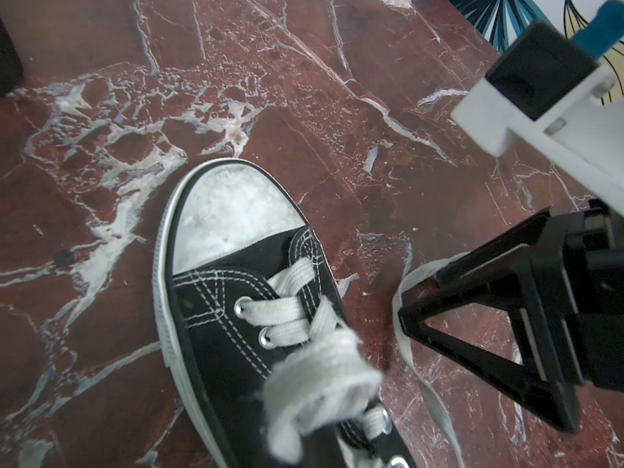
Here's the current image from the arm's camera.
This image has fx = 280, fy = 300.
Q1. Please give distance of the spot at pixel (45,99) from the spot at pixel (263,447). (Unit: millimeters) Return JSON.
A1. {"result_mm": 217}

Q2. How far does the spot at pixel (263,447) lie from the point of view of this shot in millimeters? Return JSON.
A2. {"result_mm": 67}

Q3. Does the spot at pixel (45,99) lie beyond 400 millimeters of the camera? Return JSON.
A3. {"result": false}

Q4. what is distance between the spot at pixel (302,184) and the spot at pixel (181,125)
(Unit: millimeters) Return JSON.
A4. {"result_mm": 93}

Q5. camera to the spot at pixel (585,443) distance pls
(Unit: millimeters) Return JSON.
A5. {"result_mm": 220}

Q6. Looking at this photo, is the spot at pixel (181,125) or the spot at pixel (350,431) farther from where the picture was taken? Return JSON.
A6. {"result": "spot at pixel (181,125)"}

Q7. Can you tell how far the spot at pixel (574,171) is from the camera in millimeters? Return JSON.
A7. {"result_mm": 118}

